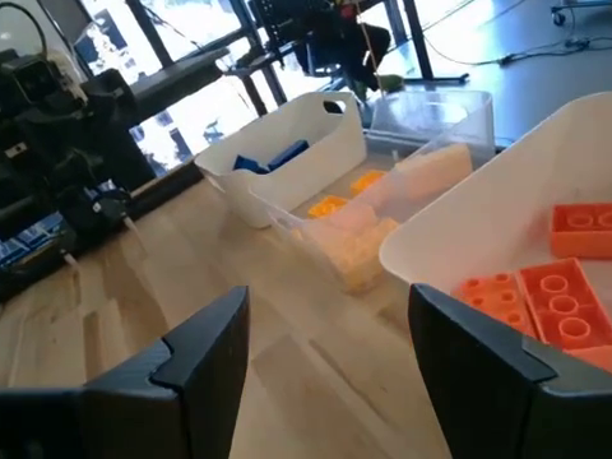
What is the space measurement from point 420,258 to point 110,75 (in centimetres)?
49.3

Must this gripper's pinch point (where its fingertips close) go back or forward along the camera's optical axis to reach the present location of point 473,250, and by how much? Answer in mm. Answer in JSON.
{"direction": "forward", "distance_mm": 159}

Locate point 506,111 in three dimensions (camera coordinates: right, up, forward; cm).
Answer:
(117.1, 68.9, 244.2)

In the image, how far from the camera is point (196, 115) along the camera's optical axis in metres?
2.80

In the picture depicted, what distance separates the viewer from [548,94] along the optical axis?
2.41m

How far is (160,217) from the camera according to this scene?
668 millimetres

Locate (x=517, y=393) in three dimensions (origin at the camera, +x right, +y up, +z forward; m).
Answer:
(0.032, -0.025, 0.064)

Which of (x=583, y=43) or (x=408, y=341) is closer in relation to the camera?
(x=408, y=341)

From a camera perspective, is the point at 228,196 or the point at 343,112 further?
the point at 343,112

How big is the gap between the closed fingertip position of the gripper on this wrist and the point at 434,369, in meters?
0.03

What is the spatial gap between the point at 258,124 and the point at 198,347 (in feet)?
1.77

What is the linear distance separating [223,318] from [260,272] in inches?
13.24

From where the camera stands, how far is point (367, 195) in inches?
11.79

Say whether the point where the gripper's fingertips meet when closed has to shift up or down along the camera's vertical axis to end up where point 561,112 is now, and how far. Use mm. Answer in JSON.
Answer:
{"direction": "up", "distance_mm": 95}

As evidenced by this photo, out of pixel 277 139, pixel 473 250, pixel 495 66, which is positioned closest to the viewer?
pixel 473 250

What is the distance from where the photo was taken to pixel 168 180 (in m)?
0.74

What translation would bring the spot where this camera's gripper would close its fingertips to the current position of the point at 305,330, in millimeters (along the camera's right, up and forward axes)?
(-8, -61, 218)

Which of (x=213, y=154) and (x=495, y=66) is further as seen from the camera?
(x=495, y=66)

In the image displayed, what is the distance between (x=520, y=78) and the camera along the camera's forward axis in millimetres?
2752

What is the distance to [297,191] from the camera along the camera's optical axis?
493 millimetres

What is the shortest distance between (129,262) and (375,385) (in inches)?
16.65

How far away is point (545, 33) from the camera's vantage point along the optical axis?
3158mm

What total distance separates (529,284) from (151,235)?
1.717ft

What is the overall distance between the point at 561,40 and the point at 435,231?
3.50 metres

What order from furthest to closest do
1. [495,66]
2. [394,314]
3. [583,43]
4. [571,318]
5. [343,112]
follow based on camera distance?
[495,66]
[583,43]
[343,112]
[394,314]
[571,318]

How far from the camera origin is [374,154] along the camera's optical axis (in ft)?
1.75

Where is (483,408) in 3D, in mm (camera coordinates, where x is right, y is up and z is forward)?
(31, -31, 73)
